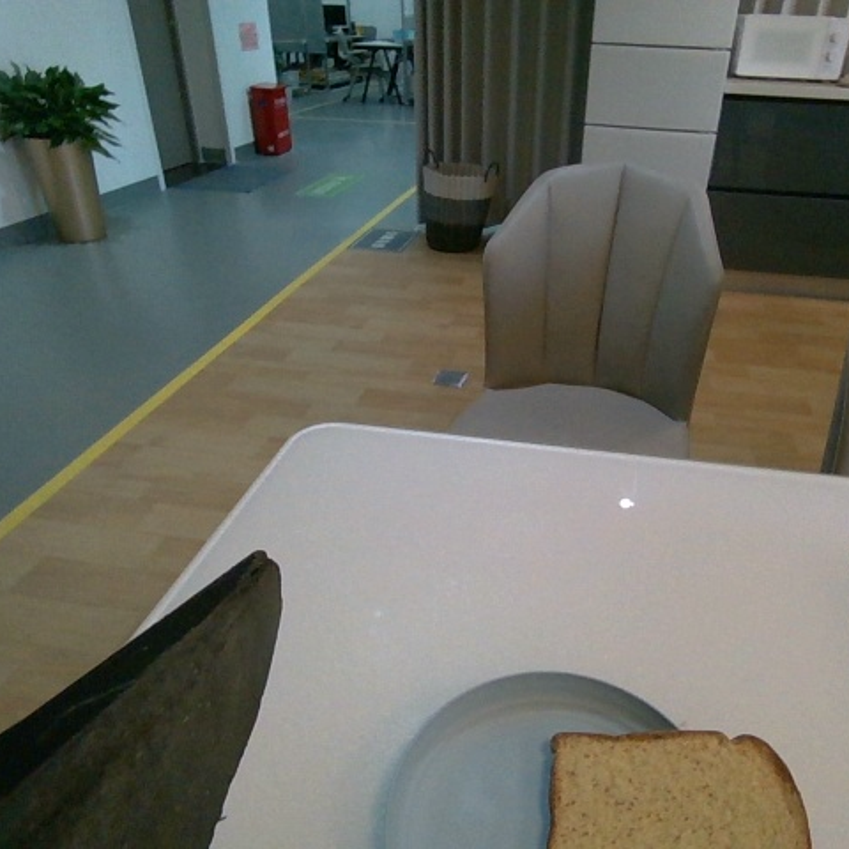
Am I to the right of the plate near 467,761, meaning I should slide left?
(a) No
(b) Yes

(b)

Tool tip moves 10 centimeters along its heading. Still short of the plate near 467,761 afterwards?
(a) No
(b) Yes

(b)

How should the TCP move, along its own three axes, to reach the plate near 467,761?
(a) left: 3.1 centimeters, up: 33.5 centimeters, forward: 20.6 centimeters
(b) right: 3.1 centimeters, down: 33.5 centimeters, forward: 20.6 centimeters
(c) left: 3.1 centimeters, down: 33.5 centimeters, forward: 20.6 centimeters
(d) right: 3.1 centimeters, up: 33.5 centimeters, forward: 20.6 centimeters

(c)

